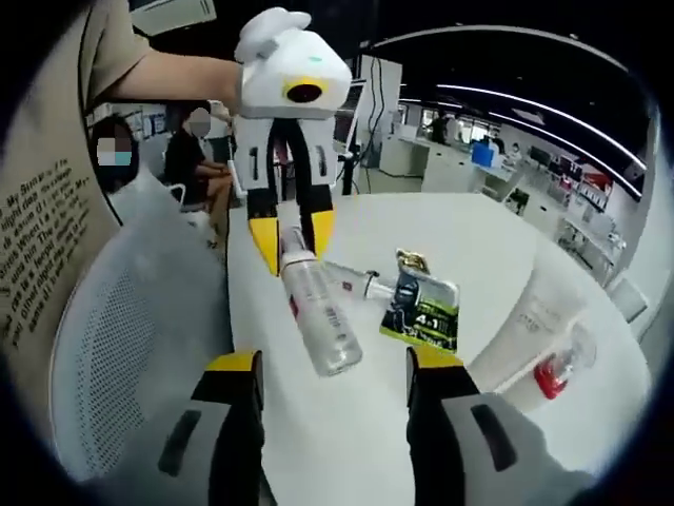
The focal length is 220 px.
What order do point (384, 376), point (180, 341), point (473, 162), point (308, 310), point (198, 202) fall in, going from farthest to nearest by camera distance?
point (473, 162) → point (198, 202) → point (384, 376) → point (180, 341) → point (308, 310)

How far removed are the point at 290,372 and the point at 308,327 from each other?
0.14 meters

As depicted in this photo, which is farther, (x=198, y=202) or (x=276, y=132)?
(x=198, y=202)

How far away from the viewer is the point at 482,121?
376.7cm

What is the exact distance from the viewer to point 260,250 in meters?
0.16

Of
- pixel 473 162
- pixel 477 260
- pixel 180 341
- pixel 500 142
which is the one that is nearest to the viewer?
pixel 180 341

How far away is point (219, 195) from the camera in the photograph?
138.8 cm

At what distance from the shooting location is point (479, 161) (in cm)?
218.1

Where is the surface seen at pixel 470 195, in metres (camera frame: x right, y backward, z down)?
(0.656, -0.902, -0.278)

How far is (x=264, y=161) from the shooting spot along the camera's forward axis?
0.502 ft

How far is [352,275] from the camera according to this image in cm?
33.5

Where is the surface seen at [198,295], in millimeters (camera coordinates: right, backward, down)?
(-187, -260, 59)

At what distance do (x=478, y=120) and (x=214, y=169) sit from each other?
18.546 feet

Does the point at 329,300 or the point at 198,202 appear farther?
the point at 198,202

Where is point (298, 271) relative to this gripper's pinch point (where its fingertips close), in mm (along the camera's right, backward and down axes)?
(-37, -30, -42)

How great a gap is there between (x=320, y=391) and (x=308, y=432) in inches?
2.06

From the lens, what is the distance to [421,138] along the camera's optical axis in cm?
319.6

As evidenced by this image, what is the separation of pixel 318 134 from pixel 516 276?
0.54 meters

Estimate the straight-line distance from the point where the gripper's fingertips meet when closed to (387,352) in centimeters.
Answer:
16.1

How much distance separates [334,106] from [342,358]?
0.17 metres

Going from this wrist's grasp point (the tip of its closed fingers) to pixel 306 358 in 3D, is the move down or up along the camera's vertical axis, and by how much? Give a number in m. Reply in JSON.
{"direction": "down", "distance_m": 0.073}

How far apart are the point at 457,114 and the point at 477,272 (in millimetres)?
5567

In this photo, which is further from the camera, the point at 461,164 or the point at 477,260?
the point at 461,164

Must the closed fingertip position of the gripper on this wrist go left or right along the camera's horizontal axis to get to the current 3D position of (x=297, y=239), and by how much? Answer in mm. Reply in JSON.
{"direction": "left", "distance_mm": 42}

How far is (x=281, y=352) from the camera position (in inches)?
9.80

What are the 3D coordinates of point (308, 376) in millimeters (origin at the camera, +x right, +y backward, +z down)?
(-31, -225, 142)

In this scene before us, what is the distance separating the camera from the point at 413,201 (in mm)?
702
